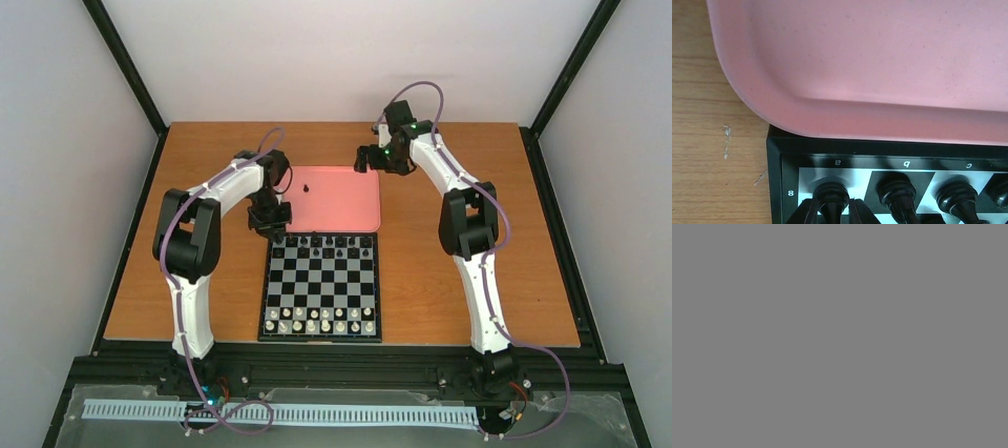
Q1. I need to center on the board at (776, 183). Shift left or right?
A1. Left!

Q2. How far must the end effector travel sideways and vertically to aim directly at the black rook at (832, 194)?
A2. 0.0 cm to the left and 0.5 cm up.

Q3. How far past the fingertips, in the pointing direction, is the black rook at (832, 194)?
A3. 0.6 cm forward.

Q4. What is the depth gap between the gripper fingertips and the board at (776, 183), along the approach direction only?
A4. 0.7 cm from the fingertips.

Q5. Estimate depth: the tray at (824, 116).
A5. Maybe 9.0 cm.

Q6. Am I supposed to move up or down in my camera frame to point at the tray at (824, 116)?
A6. Up, in the camera frame.

